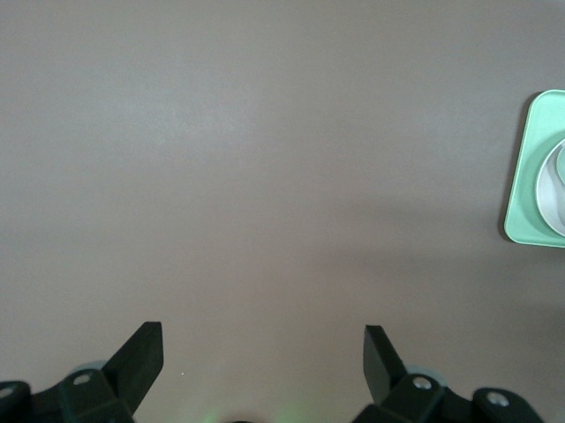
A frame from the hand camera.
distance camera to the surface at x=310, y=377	66.8 cm
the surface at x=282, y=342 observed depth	65.8 cm
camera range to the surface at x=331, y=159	60.4 cm
